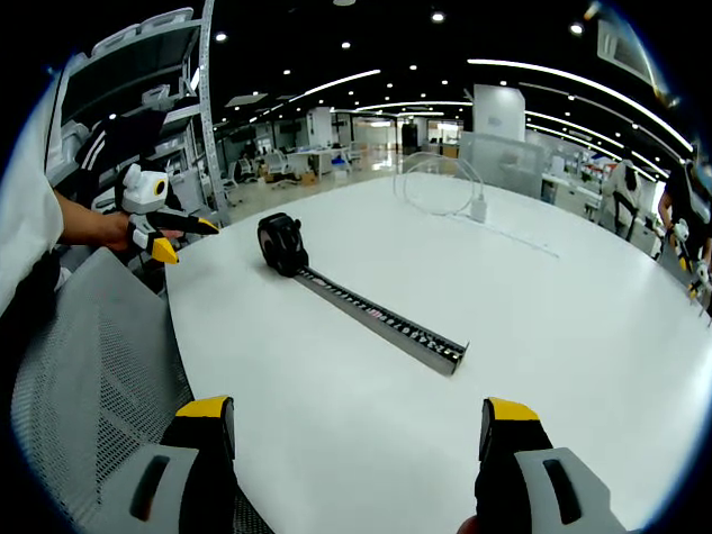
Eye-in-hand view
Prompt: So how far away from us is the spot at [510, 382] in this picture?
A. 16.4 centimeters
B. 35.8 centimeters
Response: A

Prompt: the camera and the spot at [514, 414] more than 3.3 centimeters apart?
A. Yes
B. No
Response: A

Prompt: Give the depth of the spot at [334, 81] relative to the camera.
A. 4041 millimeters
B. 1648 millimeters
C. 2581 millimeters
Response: A

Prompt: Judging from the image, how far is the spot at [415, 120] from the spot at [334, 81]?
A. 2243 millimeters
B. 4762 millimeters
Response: A

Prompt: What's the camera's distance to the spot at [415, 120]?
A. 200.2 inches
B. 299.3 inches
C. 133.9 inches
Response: A

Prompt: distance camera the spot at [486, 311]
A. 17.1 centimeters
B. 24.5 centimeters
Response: B

